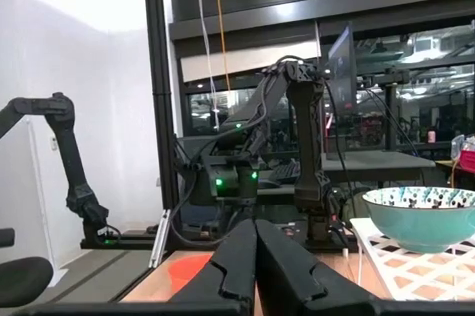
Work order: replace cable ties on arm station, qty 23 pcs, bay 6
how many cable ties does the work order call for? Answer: The work order calls for 23 pcs.
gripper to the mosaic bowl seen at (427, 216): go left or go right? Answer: Right
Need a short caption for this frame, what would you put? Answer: Black robot arms at a lab workstation
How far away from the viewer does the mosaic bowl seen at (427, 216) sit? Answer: 32.1 cm
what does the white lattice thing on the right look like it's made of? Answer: It looks like it's made of plastic.
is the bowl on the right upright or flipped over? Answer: The bowl is upright, with its open side facing up.
